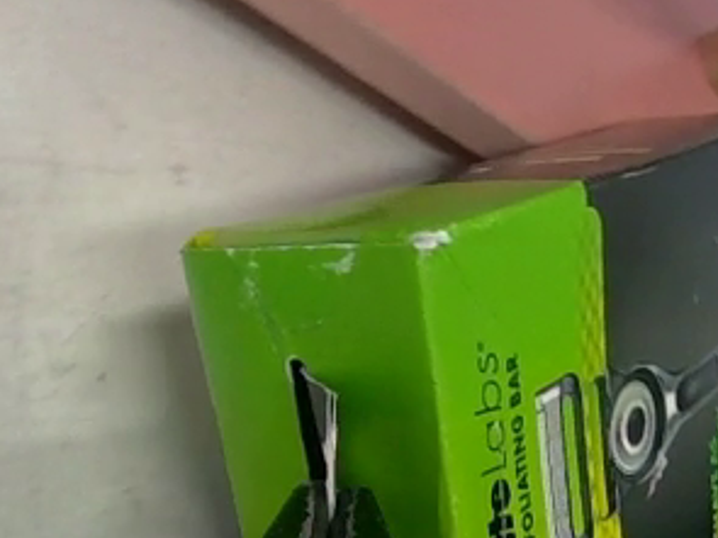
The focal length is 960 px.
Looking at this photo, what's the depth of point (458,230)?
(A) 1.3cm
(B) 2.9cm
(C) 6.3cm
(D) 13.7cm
(D) 13.7cm

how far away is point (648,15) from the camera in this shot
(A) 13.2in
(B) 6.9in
(A) 13.2in

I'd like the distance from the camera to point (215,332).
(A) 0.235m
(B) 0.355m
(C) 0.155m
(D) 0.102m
(C) 0.155m

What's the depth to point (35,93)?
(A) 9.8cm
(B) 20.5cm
(B) 20.5cm

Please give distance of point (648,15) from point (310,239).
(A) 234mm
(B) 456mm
(A) 234mm

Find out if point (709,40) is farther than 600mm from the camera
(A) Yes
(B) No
(B) No

